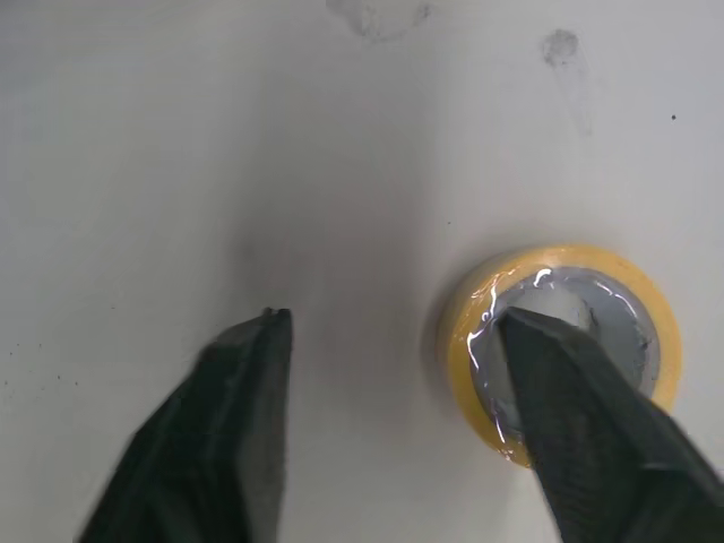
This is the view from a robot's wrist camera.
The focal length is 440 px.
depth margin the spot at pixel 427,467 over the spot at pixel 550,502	2.8 centimeters.
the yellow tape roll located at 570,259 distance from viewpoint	9.6 centimeters.
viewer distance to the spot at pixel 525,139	10.6 centimeters.
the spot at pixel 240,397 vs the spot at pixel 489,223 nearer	The spot at pixel 240,397.
